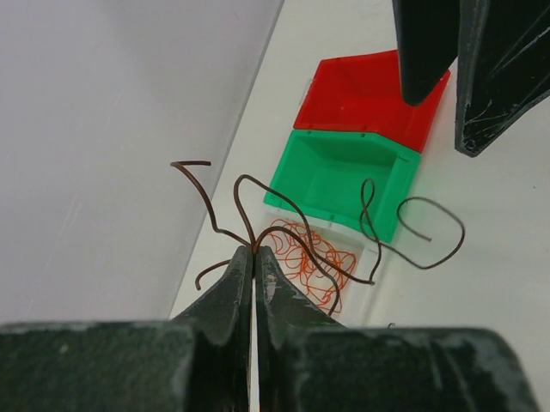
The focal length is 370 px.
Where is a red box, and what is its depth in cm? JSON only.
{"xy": [354, 103], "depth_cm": 59.5}
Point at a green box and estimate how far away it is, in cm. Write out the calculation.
Location: (331, 159)
Edge pixels: (282, 154), (405, 197)
Size in pixels = sqrt((405 - 282)^2 + (197 - 154)^2) = 130 px
Physical size: about 18.2 cm
Distance = focal length * physical size / size in pixels = 370 * 18.2 / 130 = 51.8 cm
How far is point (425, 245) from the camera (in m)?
0.45
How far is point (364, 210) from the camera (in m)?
0.51
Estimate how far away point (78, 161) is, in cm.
59.1
